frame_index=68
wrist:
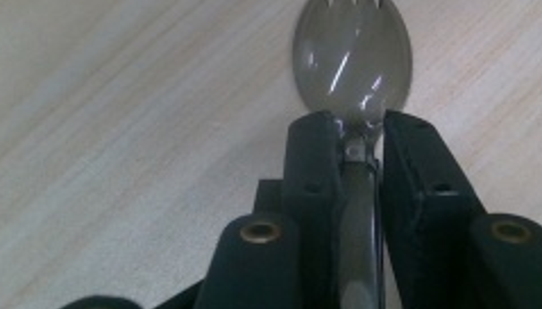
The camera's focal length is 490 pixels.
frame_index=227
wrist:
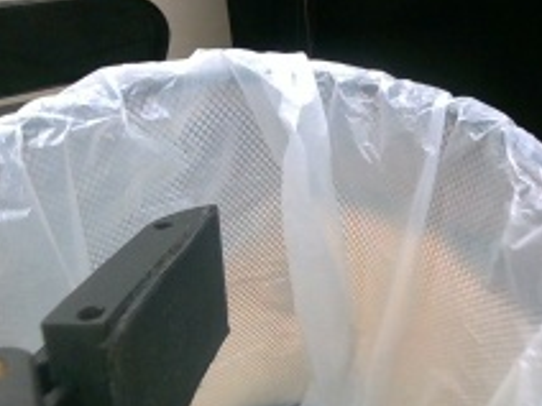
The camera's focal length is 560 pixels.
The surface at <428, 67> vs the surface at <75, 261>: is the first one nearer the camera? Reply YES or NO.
NO.
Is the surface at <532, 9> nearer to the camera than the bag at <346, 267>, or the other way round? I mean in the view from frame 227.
bag at <346, 267>
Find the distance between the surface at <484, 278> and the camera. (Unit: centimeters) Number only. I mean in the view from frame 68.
6.4
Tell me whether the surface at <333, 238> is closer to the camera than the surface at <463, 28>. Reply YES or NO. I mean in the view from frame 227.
YES.
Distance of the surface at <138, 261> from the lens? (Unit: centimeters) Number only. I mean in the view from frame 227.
8.4
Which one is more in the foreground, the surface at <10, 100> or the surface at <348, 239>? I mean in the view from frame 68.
surface at <348, 239>
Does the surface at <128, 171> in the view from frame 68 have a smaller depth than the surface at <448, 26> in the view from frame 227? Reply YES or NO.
YES.
